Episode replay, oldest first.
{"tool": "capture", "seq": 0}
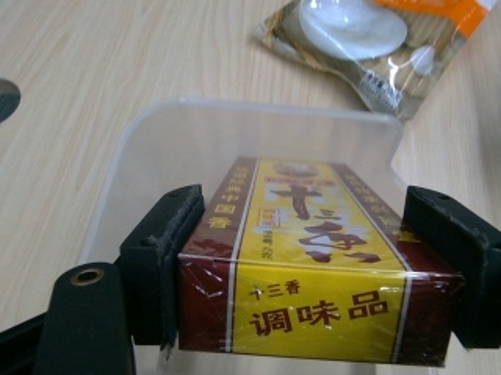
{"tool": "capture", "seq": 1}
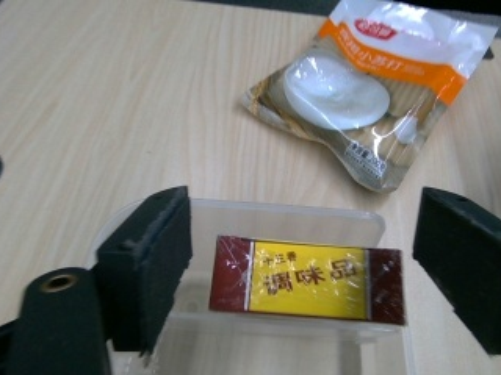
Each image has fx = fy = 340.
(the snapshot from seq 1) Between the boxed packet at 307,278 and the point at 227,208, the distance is six centimetres.
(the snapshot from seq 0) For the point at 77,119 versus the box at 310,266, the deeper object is the point at 77,119.
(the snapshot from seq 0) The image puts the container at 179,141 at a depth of seventeen centimetres.
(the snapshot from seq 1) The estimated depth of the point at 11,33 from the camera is thirty-six centimetres.
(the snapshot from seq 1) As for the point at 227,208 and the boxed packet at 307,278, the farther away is the point at 227,208.
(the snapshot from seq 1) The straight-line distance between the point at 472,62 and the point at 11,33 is forty-five centimetres.
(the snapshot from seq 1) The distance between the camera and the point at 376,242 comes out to sixteen centimetres.
